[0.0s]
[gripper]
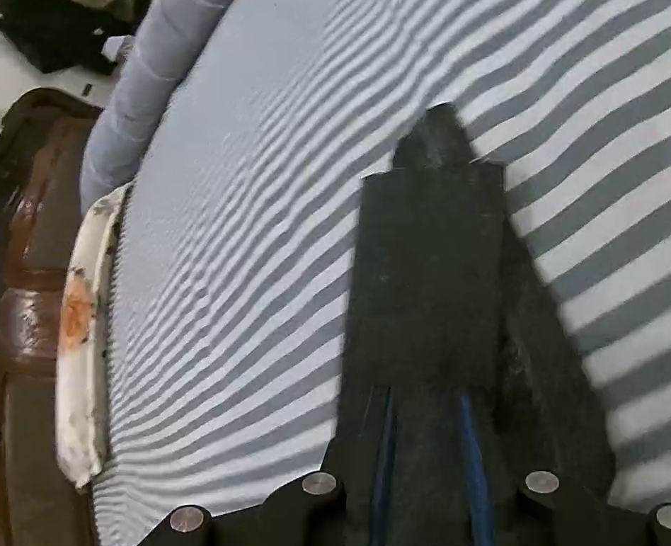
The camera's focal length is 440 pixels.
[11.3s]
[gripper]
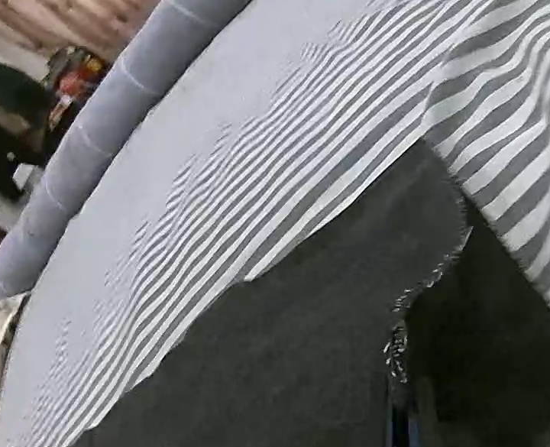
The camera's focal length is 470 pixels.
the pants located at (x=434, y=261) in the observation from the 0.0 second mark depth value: 15 centimeters
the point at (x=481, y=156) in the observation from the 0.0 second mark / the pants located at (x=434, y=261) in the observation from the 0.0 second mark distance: 4 centimeters
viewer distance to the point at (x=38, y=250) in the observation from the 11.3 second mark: 129 centimeters
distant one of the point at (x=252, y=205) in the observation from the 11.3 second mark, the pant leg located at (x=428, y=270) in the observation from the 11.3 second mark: the point at (x=252, y=205) in the observation from the 11.3 second mark
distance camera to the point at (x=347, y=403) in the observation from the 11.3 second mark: 18 centimeters
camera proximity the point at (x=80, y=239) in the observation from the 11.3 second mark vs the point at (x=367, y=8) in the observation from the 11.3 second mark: the point at (x=367, y=8) in the observation from the 11.3 second mark
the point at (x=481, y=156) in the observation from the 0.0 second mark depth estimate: 15 centimeters
